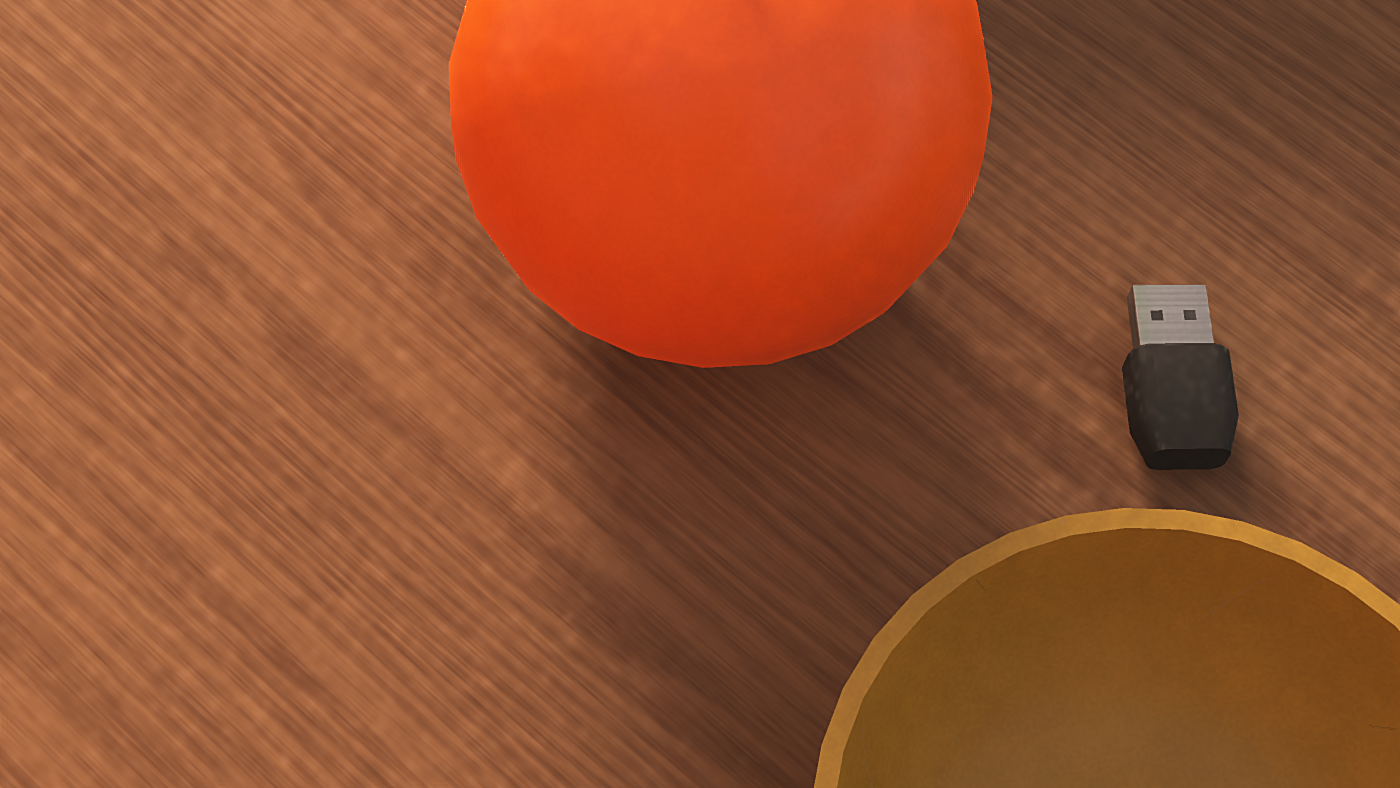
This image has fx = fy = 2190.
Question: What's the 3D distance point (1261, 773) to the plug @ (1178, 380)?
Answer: Straight line: 2.4 in.

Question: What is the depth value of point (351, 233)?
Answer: Maybe 14.1 in.

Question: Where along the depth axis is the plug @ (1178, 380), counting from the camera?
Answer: Roughly 13.4 in from the viewpoint.

